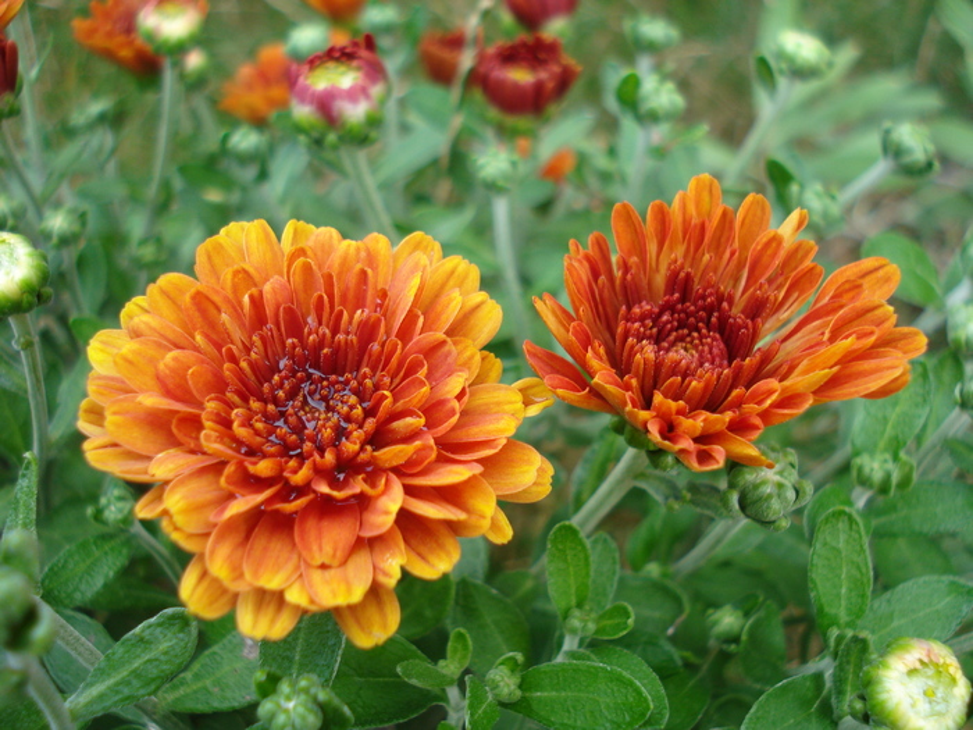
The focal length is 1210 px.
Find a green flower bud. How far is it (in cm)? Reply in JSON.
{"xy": [916, 687], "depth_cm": 14.6}
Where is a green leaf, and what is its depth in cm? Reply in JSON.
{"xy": [136, 665], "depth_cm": 15.1}
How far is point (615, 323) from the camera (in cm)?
16.0
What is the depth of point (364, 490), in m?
0.142
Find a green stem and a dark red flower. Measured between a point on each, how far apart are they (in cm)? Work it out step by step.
Green stem: pixel (160, 145), depth ≈ 22.1 cm
Dark red flower: pixel (526, 74), depth ≈ 21.3 cm
Gap across the image ≈ 6.7 cm
Depth gap = 22.1 − 21.3 = 0.8 cm
Distance = √(gap across the image² + depth gap²) = √(6.7² + 0.8²) = 6.7 cm
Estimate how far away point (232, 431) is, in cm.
14.6
